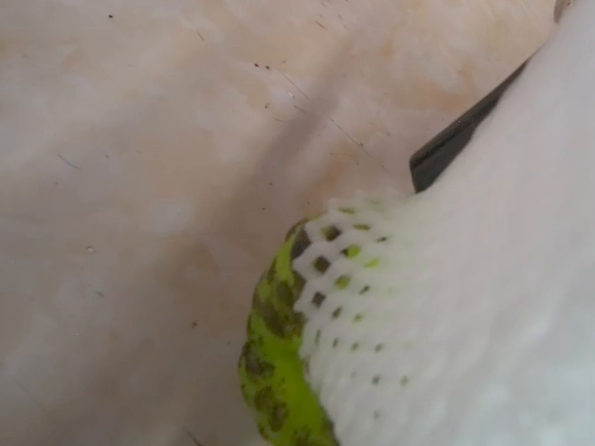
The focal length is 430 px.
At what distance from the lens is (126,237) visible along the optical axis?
16.7 cm

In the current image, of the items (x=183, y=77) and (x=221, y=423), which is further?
(x=183, y=77)

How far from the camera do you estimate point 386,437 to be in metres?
0.071

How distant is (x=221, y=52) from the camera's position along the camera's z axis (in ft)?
0.697

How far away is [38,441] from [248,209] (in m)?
0.090

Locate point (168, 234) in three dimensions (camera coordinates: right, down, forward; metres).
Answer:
(-0.044, 0.003, 0.171)

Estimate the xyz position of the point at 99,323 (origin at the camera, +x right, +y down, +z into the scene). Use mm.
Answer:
(-59, 29, 154)

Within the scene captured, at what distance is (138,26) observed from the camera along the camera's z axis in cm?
20.6

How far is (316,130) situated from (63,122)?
9.8 cm

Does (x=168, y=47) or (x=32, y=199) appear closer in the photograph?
(x=32, y=199)

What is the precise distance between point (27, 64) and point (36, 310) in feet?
0.292

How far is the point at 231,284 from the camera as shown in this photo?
0.169 meters

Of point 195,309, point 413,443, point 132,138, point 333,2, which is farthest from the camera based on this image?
point 333,2

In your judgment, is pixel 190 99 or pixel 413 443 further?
pixel 190 99

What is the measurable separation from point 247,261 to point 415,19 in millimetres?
196

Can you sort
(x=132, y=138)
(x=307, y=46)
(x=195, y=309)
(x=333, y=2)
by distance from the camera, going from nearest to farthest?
(x=195, y=309)
(x=132, y=138)
(x=307, y=46)
(x=333, y=2)

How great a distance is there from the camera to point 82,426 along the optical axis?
142mm

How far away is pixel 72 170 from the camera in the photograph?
0.172m

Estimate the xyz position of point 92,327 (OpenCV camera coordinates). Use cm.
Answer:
(-6.1, 3.0, 15.3)

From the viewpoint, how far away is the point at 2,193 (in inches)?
6.42

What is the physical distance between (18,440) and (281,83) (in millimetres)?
156

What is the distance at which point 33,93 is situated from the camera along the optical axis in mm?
180

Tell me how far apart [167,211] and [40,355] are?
0.179 feet
